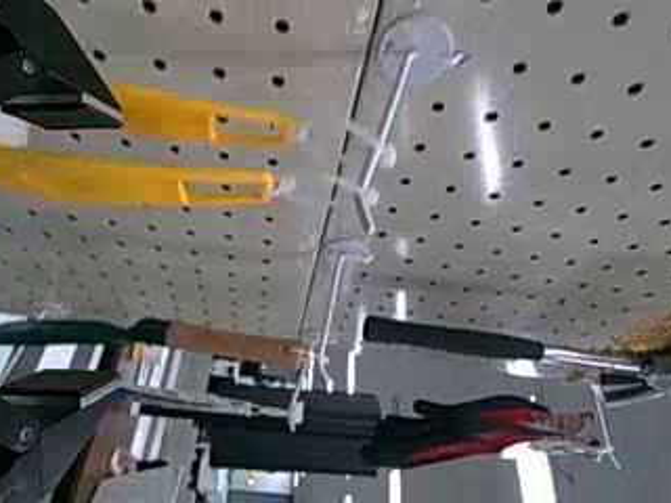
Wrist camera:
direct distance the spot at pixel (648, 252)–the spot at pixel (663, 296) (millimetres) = 83
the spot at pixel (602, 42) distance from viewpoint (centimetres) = 19.9
